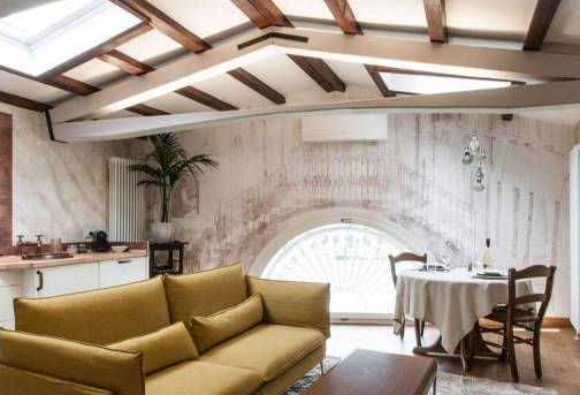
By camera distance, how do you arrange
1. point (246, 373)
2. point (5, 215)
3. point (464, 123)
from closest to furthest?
1. point (246, 373)
2. point (5, 215)
3. point (464, 123)

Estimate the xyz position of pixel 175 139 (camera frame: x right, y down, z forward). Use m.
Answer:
(-1.55, -0.79, 6.32)

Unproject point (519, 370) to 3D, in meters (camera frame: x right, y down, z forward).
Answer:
(1.88, 1.41, 3.73)

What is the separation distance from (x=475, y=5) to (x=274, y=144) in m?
3.49

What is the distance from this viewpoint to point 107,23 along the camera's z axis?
3693 mm

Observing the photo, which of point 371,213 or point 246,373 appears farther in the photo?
point 371,213

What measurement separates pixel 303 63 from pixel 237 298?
2.55 m

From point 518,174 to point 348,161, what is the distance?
1.98m

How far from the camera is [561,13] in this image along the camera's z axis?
2707 mm

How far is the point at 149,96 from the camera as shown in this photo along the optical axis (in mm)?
4405

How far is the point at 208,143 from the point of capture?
20.8 ft

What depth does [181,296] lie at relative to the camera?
309cm

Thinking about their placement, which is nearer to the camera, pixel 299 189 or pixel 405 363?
pixel 405 363

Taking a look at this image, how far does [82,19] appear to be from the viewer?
147 inches

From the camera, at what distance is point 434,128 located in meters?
5.47

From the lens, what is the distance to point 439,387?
3.32 m

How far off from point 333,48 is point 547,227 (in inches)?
129

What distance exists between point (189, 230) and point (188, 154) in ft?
3.45

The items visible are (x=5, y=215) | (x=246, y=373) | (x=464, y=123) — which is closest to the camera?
(x=246, y=373)

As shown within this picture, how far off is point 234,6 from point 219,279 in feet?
6.92

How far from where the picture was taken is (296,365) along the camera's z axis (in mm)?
3096

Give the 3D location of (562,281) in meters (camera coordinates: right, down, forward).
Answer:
(3.06, 0.94, 5.08)
